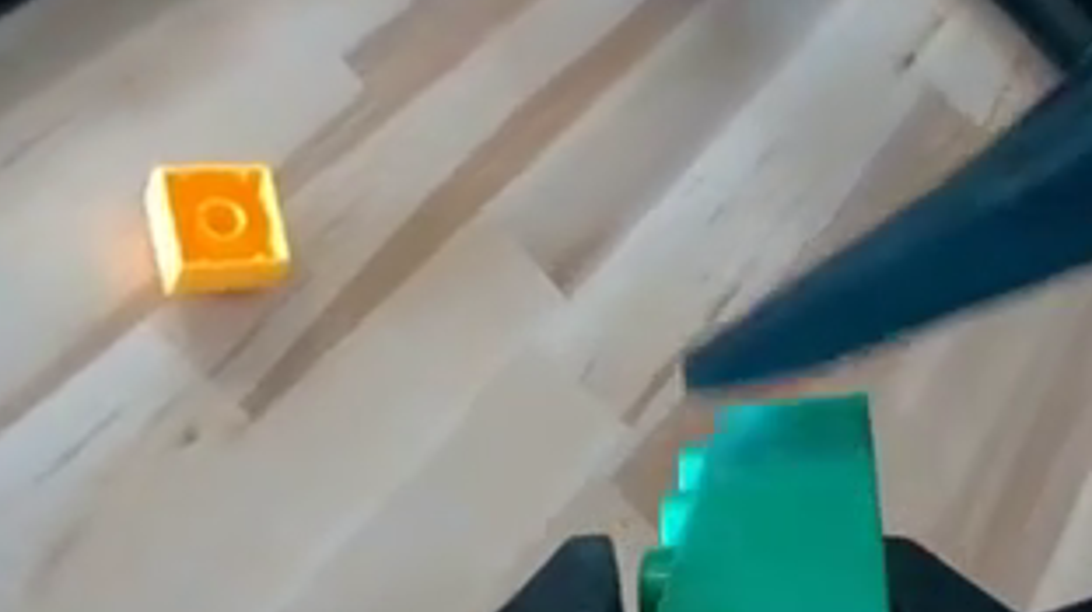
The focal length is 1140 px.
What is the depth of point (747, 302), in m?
0.450
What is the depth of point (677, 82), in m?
0.473
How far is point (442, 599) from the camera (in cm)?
35.1
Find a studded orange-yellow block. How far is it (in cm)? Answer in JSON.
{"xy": [215, 201], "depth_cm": 33.5}
